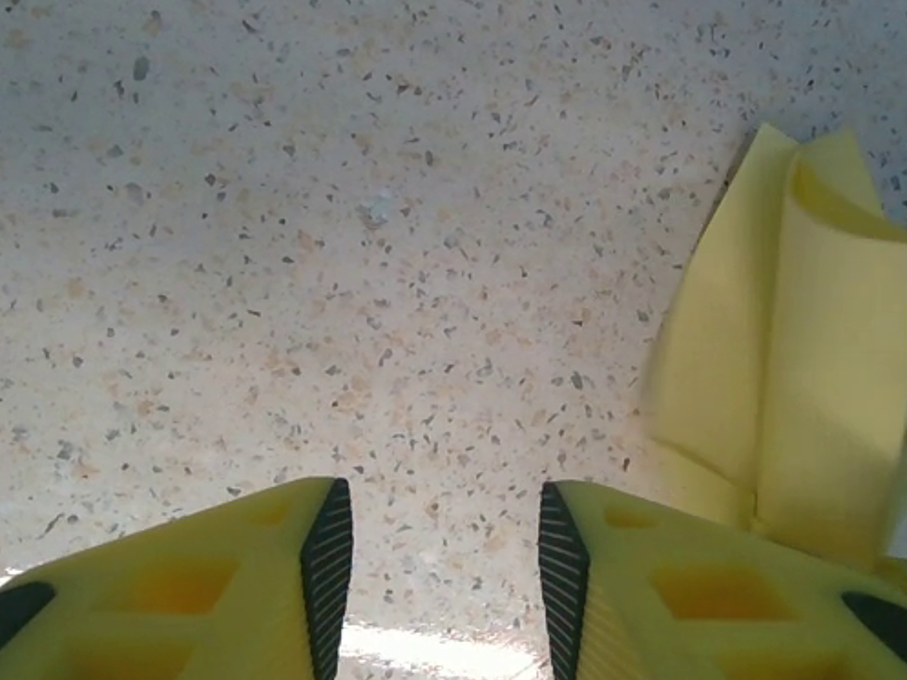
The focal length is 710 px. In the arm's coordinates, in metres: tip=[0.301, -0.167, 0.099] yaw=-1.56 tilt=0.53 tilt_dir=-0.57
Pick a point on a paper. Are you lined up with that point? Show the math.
Paper: at (794, 412)
Spot straight below the gripper: (338, 377)
Gap right in the image ≈ 0.127 m
Gap up in the image ≈ -0.014 m
Image right, in the arm's axes = (cos(yaw), sin(yaw)) = (cos(-1.56), sin(-1.56)) = (0.011, -1.000)
Image up, in the arm's axes = (-sin(yaw), cos(yaw)) = (1.000, 0.011)
Move = gap right × image right + gap up × image up = 0.127 × (0.011, -1.000) + (-0.014) × (1.000, 0.011) = (-0.013, -0.127) m
Goal = tip + move = (0.301, -0.167) + (-0.013, -0.127) = (0.288, -0.294) m
Length of the move = √((-0.013)² + (-0.127)²) = 0.128 m
Lined up (within 0.02 m)? 0.128 ≥ 0.02, so no
